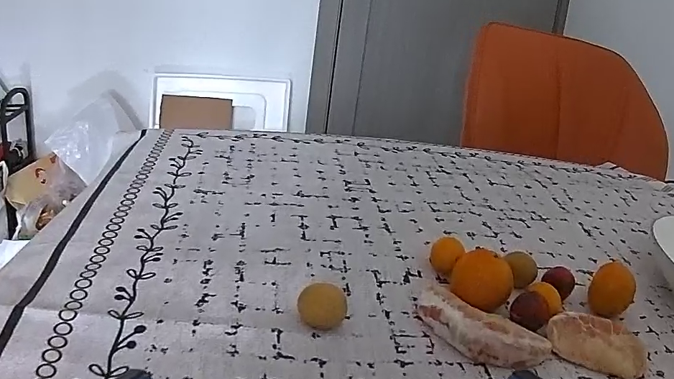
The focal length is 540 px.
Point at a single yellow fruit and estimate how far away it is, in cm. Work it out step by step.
Pixel: (321, 305)
Opposite edges: (296, 307), (347, 307)
Size in the image = 347 - 296 = 51 px
Actual size ≈ 2.9 cm
Depth = focal length · actual size / size in the image = 540 · 2.9 / 51 = 30.7 cm
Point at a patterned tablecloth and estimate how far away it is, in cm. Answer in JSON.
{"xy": [266, 213], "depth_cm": 41.8}
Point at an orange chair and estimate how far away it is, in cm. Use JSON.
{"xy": [560, 98], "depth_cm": 91.7}
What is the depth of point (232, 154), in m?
0.529
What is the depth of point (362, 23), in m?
1.683
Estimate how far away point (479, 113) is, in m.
0.799
